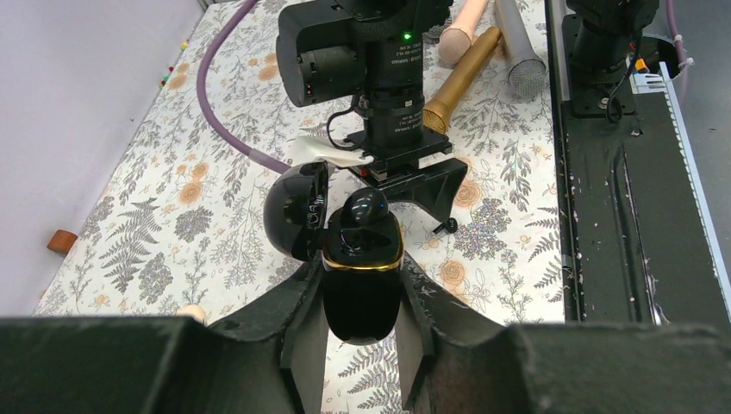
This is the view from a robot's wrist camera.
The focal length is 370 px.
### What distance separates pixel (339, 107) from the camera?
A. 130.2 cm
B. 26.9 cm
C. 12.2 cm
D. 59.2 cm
D

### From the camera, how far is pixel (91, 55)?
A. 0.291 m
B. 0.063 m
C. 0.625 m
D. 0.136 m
C

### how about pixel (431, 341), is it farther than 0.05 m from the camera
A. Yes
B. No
A

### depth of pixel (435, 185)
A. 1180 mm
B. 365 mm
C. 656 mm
B

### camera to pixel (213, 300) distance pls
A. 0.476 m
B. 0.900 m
A

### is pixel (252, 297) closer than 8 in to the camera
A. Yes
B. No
B

